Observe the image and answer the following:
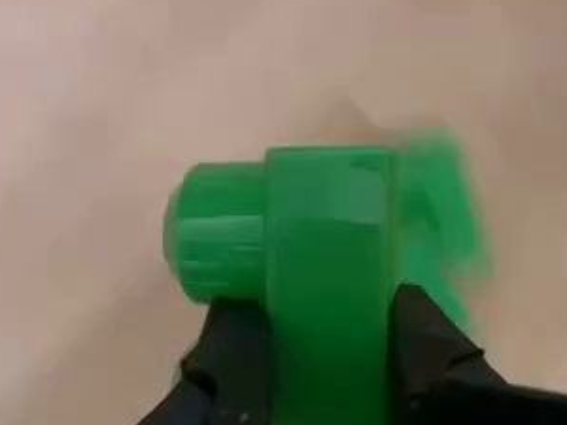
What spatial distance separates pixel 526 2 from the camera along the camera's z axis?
31.6cm

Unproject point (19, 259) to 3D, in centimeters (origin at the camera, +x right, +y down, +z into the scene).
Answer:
(-10.8, 1.9, 23.9)

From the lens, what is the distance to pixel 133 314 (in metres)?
0.257

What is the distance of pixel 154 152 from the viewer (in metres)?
0.257

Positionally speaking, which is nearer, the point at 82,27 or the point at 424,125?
the point at 82,27

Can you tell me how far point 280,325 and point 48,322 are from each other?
6.92 inches

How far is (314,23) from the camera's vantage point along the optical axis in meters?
0.279

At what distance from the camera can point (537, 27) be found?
0.319m

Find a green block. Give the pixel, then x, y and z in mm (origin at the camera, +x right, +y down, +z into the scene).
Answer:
[322, 289], at (6, 13, 100)

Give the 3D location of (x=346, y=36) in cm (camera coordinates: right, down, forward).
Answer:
(2.7, -7.9, 28.5)

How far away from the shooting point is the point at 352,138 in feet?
0.945

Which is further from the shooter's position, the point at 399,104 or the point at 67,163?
the point at 399,104

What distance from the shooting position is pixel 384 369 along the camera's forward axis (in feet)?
0.325

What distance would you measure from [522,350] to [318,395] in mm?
257

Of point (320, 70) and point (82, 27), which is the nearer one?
point (82, 27)

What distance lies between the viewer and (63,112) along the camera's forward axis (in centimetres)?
24.3

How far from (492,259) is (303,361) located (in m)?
0.238

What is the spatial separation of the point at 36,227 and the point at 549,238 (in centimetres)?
25.0
